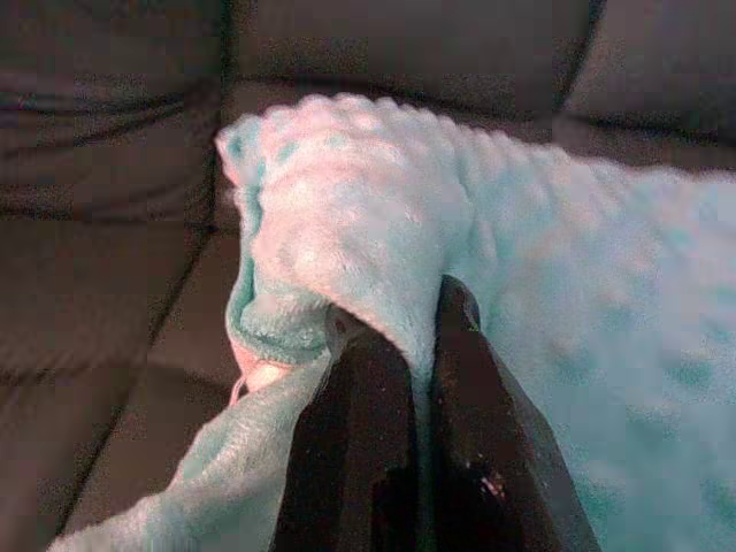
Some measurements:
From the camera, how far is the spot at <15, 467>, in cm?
around 41.2 centimeters
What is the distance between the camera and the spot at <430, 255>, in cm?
around 9.3 centimeters
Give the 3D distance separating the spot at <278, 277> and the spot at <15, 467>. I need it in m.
around 0.462 meters
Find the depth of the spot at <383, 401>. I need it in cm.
around 6.4 centimeters
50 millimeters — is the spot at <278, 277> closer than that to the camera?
nope
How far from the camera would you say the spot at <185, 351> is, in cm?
around 55.9 centimeters
